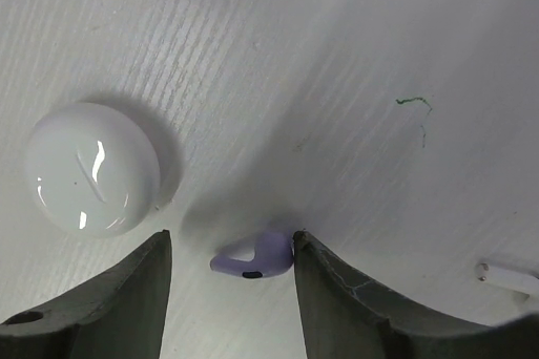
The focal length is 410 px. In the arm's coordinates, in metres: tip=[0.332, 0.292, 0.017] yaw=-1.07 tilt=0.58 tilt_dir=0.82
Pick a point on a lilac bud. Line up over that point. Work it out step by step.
Lilac bud: pixel (253, 255)
Going straight down, the gripper lands at: (236, 231)
Gap right in the picture ≈ 0.006 m
Gap up in the picture ≈ -0.009 m
Picture right, in the arm's axes = (cos(yaw), sin(yaw)) = (cos(-1.07), sin(-1.07)) = (0.480, -0.877)
Picture up, in the arm's axes = (-sin(yaw), cos(yaw)) = (0.877, 0.480)
Move = gap right · picture right + gap up · picture up = 0.006 · (0.480, -0.877) + (-0.009) · (0.877, 0.480) = (-0.005, -0.010) m
Goal = tip + move = (0.332, 0.292) + (-0.005, -0.010) = (0.327, 0.282) m
Distance to move = √((-0.005)² + (-0.010)²) = 0.011 m
Already lined up (within 0.02 m)? 0.011 < 0.02, so yes
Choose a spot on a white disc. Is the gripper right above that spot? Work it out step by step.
White disc: pixel (94, 169)
Going straight down, the gripper lands at: (236, 231)
Gap right in the picture ≈ -0.044 m
Gap up in the picture ≈ 0.028 m
Picture right, in the arm's axes = (cos(yaw), sin(yaw)) = (cos(-1.07), sin(-1.07)) = (0.480, -0.877)
Picture up, in the arm's axes = (-sin(yaw), cos(yaw)) = (0.877, 0.480)
Move = gap right · picture right + gap up · picture up = -0.044 · (0.480, -0.877) + 0.028 · (0.877, 0.480) = (0.003, 0.052) m
Goal = tip + move = (0.332, 0.292) + (0.003, 0.052) = (0.335, 0.344) m
Distance to move = √(0.003² + 0.052²) = 0.052 m
Lined up (within 0.02 m)? 0.052 ≥ 0.02, so no
